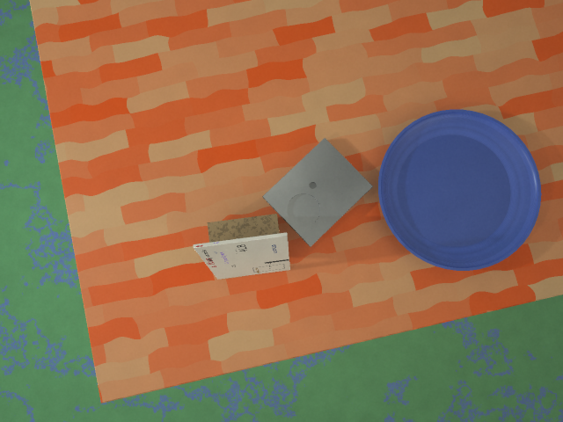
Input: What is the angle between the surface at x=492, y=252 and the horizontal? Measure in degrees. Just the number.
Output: 27
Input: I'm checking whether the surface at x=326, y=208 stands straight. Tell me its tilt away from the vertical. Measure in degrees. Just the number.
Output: 90
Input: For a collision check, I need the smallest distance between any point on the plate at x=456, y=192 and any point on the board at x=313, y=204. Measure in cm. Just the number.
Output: 0.7
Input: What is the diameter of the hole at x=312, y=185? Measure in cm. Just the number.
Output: 1.0
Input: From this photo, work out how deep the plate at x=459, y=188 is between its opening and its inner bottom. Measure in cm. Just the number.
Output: 1.5
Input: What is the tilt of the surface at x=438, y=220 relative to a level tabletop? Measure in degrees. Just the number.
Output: 0
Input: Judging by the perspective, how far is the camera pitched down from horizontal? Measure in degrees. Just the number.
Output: 85
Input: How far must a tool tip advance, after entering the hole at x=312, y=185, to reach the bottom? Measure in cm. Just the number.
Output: 0.6
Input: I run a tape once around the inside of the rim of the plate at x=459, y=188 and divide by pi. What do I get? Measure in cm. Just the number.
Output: 21.1
